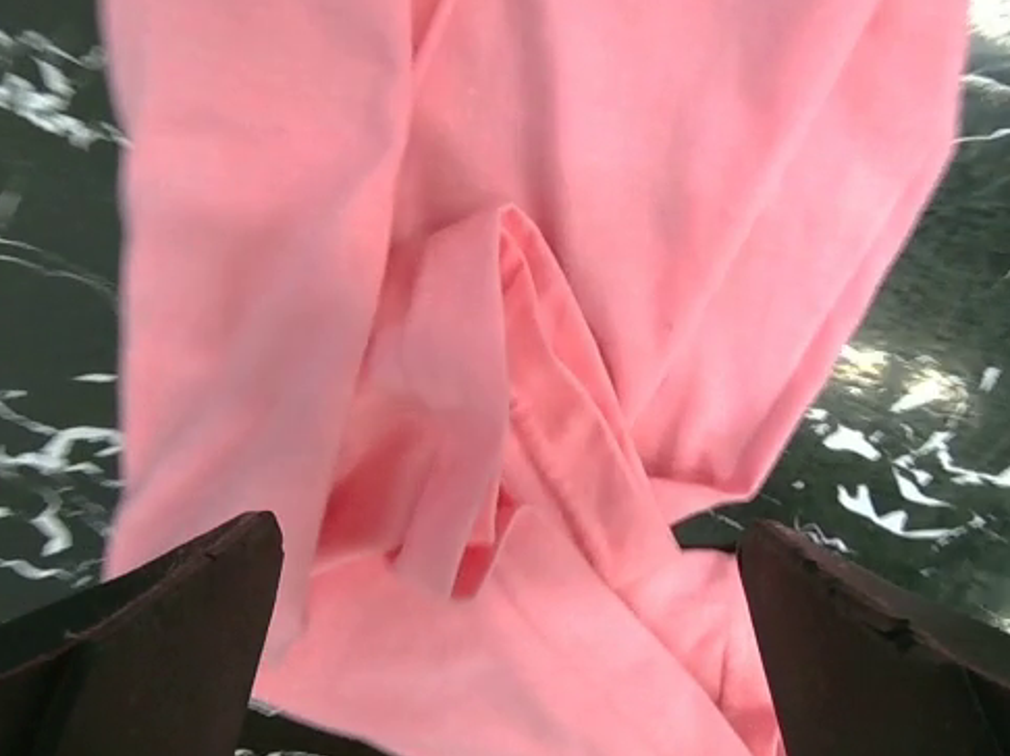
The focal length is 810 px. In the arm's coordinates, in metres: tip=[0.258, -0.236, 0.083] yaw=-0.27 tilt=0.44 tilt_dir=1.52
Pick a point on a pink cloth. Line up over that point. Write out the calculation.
Pink cloth: pixel (520, 221)
Where the gripper would land: (537, 411)
Error right in the picture ≈ -0.006 m
Error up in the picture ≈ 0.046 m
Picture right, in the arm's axes = (cos(yaw), sin(yaw)) = (cos(-0.27), sin(-0.27)) = (0.964, -0.267)
Picture up, in the arm's axes = (-sin(yaw), cos(yaw)) = (0.267, 0.964)
Move = error right × picture right + error up × picture up = -0.006 × (0.964, -0.267) + 0.046 × (0.267, 0.964) = (0.006, 0.046) m
Goal = tip + move = (0.258, -0.236) + (0.006, 0.046) = (0.264, -0.190) m
Length of the move = √(0.006² + 0.046²) = 0.046 m
Lined up before moving (within 0.02 m)? 0.046 ≥ 0.02, so no
